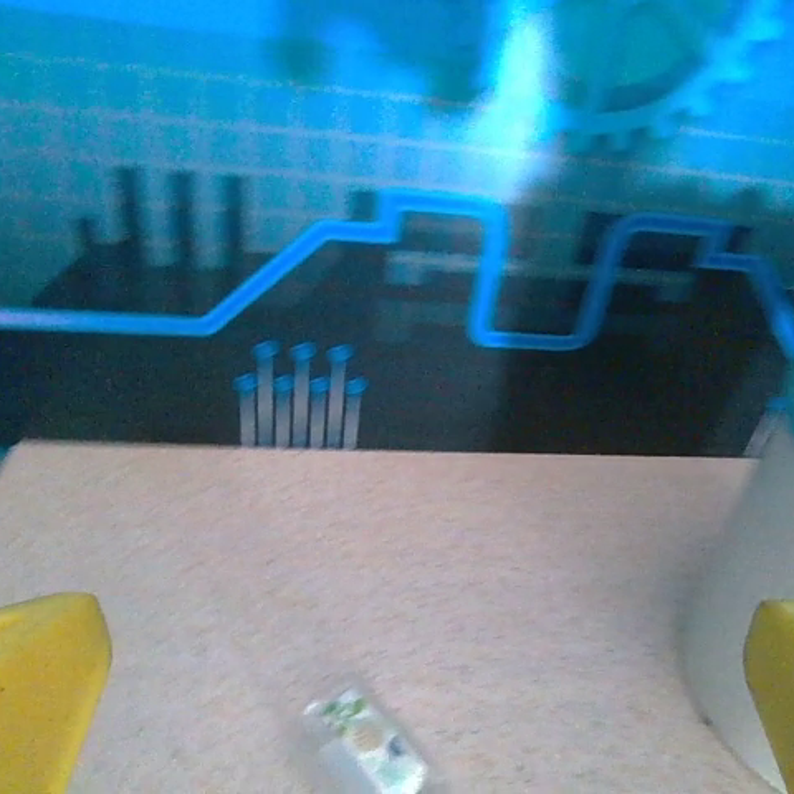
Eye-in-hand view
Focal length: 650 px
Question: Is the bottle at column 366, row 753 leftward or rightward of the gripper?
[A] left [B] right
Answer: [A]

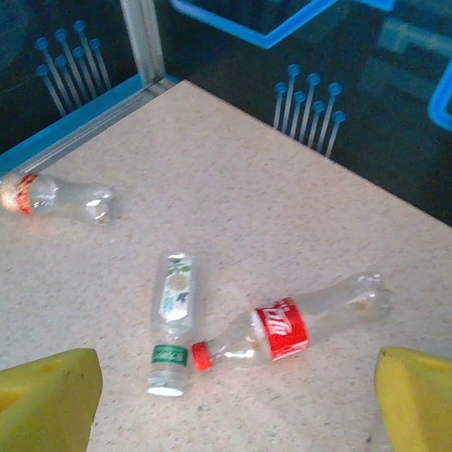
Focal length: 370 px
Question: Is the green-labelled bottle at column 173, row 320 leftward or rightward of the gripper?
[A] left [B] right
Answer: [A]

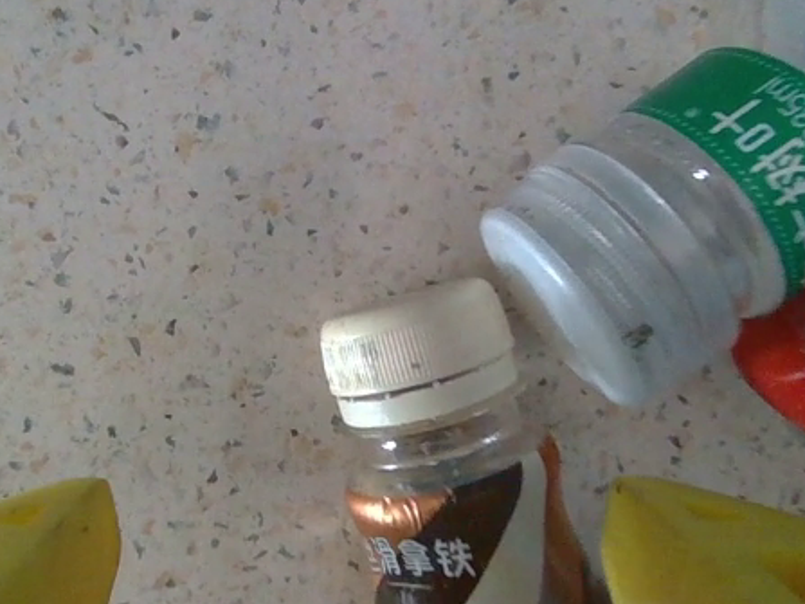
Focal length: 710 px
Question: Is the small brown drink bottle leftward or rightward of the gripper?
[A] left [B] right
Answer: [B]

